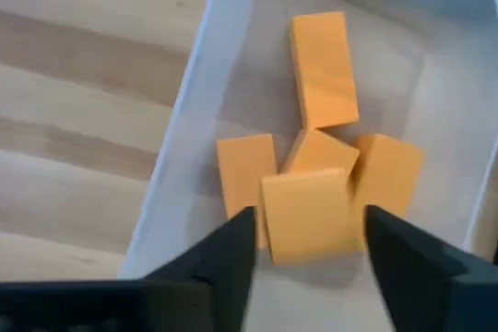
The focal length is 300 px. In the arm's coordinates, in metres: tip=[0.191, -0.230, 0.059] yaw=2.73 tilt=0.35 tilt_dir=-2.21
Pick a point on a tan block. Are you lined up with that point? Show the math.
Tan block: pixel (319, 152)
Spot straight below the gripper: (292, 196)
Error right in the picture ~ 0.011 m
Error up in the picture ~ 0.025 m
Picture right, in the arm's axes = (cos(yaw), sin(yaw)) = (cos(2.73), sin(2.73)) = (-0.916, 0.400)
Picture up, in the arm's axes = (-sin(yaw), cos(yaw)) = (-0.400, -0.916)
Move = error right * picture right + error up * picture up = 0.011 * (-0.916, 0.400) + 0.025 * (-0.400, -0.916) = (-0.020, -0.019) m
Goal = tip + move = (0.191, -0.230) + (-0.020, -0.019) = (0.171, -0.249) m
Length of the move = sqrt((-0.020)**2 + (-0.019)**2) = 0.028 m
Lined up (within 0.02 m)? 0.028 >= 0.02, so no
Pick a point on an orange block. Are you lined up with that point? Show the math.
Orange block: pixel (321, 56)
Spot straight below the gripper: (292, 196)
Error right in the picture ~ 0.014 m
Error up in the picture ~ 0.077 m
Picture right, in the arm's axes = (cos(yaw), sin(yaw)) = (cos(2.73), sin(2.73)) = (-0.916, 0.400)
Picture up, in the arm's axes = (-sin(yaw), cos(yaw)) = (-0.400, -0.916)
Move = error right * picture right + error up * picture up = 0.014 * (-0.916, 0.400) + 0.077 * (-0.400, -0.916) = (-0.044, -0.065) m
Goal = tip + move = (0.191, -0.230) + (-0.044, -0.065) = (0.147, -0.295) m
Length of the move = sqrt((-0.044)**2 + (-0.065)**2) = 0.078 m
Lined up (within 0.02 m)? 0.078 >= 0.02, so no
